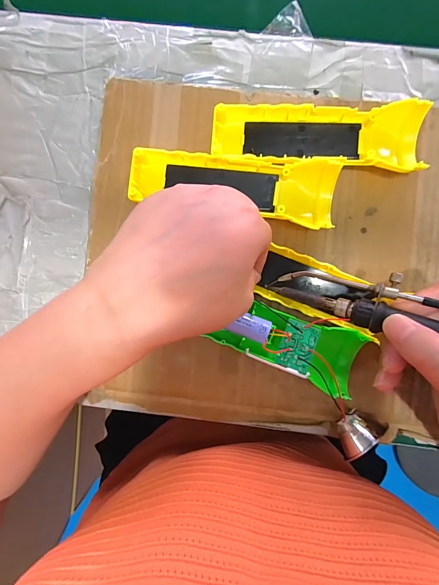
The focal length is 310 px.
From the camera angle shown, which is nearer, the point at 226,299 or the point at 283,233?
the point at 226,299

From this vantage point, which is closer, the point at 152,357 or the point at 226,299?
the point at 226,299

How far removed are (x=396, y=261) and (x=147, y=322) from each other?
22.0 cm

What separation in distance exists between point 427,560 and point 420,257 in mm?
207

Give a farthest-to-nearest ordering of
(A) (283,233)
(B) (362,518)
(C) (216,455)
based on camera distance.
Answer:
(A) (283,233)
(C) (216,455)
(B) (362,518)

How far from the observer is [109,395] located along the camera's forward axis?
0.27m

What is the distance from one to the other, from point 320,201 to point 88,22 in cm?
25.5

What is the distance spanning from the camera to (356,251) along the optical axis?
26.1 cm

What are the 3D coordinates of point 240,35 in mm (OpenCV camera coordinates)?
(18, -222, 266)

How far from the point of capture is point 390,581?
6.73 inches

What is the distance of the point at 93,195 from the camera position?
0.865ft

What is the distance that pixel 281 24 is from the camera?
0.27 m

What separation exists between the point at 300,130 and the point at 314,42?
85 mm

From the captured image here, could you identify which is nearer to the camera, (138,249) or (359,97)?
(138,249)

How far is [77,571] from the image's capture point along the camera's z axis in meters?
0.16

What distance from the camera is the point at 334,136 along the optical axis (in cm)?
25.0

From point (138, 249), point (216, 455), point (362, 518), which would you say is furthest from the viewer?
point (216, 455)

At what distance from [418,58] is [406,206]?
0.13 metres

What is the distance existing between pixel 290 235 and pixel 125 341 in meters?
0.17

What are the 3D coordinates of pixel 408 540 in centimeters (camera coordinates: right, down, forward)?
(11.6, 15.2, 18.9)

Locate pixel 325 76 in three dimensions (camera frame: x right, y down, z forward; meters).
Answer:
(0.091, -0.185, 0.265)

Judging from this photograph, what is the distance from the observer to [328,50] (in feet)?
0.87

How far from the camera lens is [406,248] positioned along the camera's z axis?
0.850 feet
